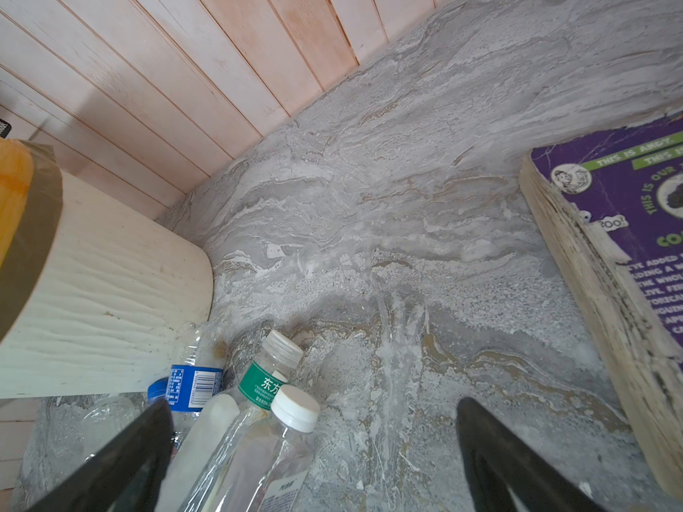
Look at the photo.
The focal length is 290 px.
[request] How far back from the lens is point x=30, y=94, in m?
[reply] 0.392 metres
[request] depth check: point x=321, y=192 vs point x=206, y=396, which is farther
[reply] point x=321, y=192
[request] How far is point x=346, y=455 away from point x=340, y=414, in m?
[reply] 0.029 metres
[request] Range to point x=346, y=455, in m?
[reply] 0.245 metres
